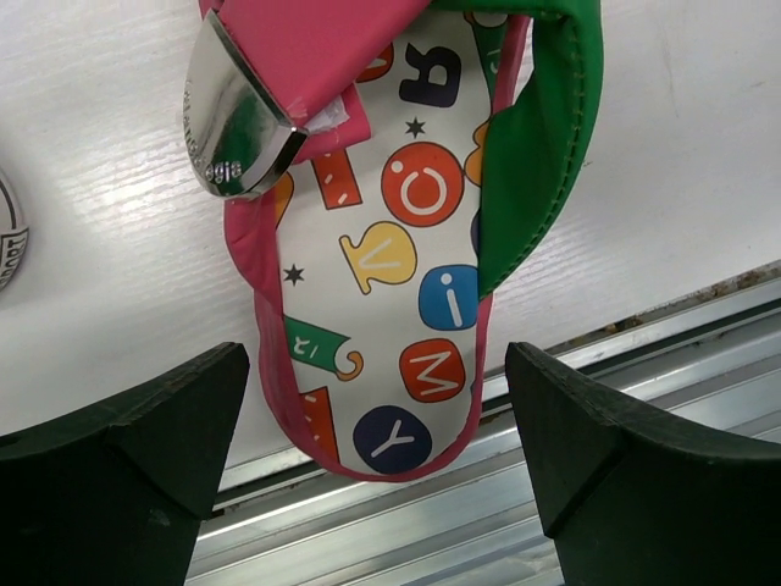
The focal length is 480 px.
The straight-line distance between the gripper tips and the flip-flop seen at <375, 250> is 0.031 m.
